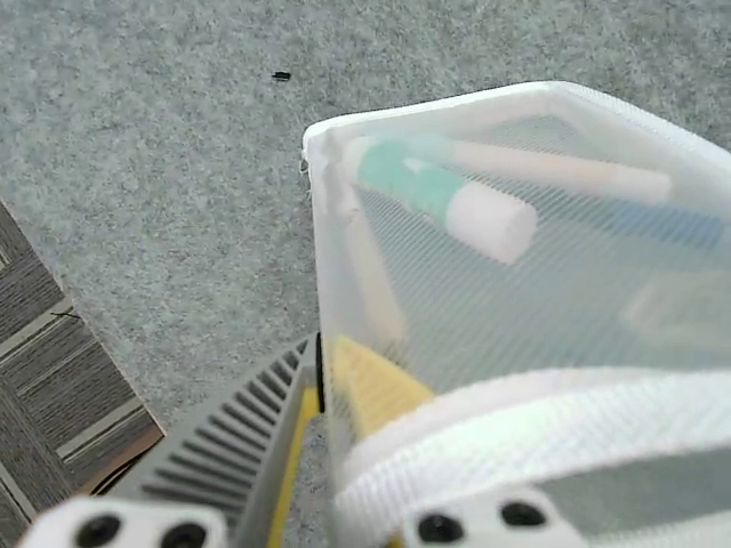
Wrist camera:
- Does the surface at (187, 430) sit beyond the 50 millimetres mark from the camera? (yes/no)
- Yes
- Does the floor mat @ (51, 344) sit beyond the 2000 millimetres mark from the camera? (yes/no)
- No
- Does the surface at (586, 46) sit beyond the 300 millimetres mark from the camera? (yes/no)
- No
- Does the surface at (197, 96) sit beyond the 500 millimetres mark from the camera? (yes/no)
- No
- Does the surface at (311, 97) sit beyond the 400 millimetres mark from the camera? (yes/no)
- No
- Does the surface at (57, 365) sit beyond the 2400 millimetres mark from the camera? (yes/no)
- No
